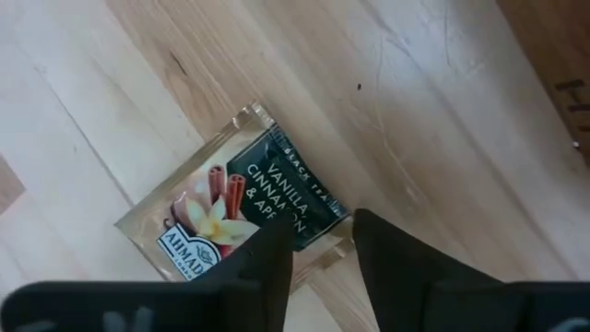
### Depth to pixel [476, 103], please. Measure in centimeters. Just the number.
8.7

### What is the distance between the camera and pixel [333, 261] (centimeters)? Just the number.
10.3

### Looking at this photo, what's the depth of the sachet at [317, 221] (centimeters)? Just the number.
9.9

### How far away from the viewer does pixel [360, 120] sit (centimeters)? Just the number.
9.4

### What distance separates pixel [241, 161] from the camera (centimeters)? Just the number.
10.1

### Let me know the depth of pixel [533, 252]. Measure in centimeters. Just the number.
9.1

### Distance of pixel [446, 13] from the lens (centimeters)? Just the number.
8.5

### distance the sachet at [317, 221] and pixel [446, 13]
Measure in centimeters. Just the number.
7.3

